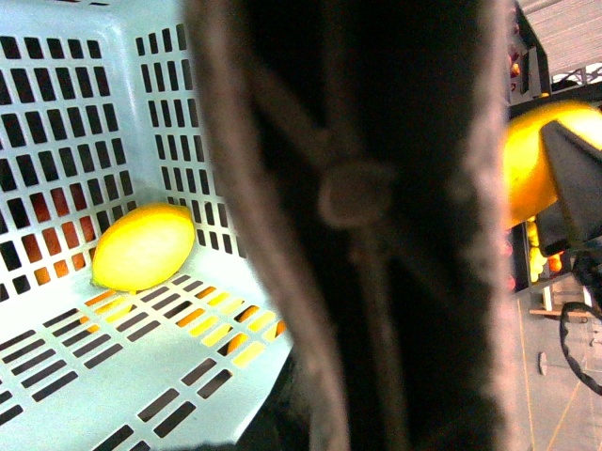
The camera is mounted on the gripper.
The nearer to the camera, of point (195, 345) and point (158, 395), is point (158, 395).
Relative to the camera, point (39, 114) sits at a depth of 26.4 cm.
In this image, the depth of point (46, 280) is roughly 28.7 cm.
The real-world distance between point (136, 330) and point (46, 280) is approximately 8.4 cm.
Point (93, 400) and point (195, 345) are 6.7 cm apart.
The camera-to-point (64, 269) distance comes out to 29.5 cm.
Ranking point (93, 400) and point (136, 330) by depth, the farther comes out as point (136, 330).
